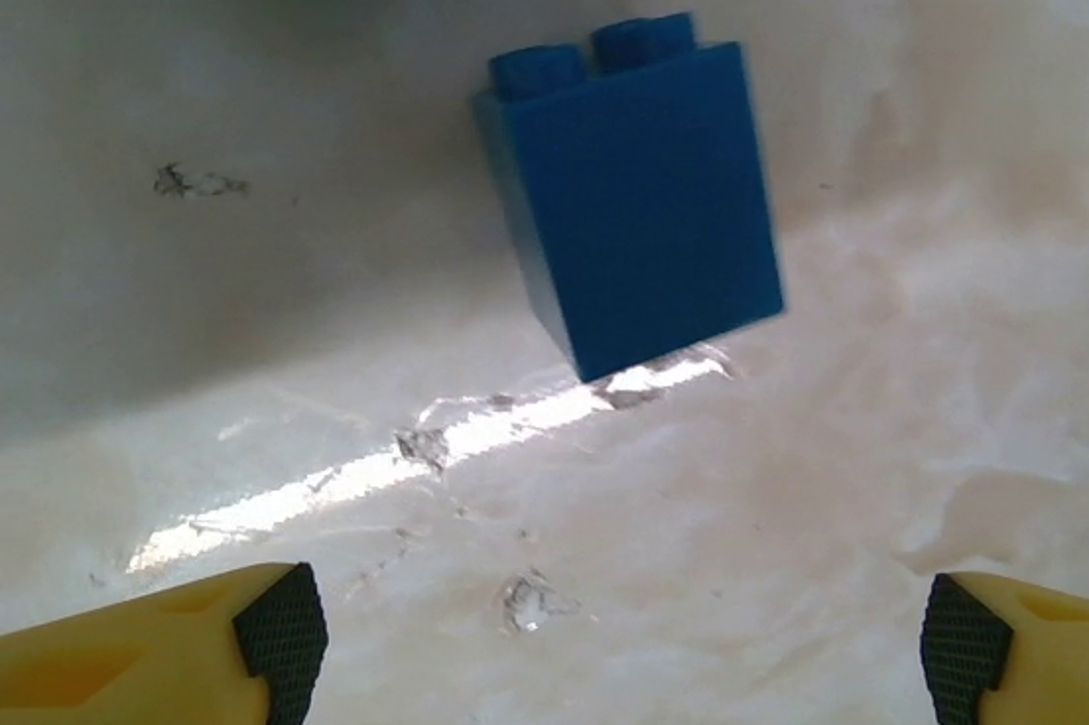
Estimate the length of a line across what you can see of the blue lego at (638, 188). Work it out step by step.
Real size ≈ 4.9 cm
Edges: (595, 35), (683, 345)
Size in the image = √((683 − 595)² + (345 − 35)²) = 322 px
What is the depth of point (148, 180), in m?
0.109
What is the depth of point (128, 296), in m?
0.113
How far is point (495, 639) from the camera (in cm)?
15.2
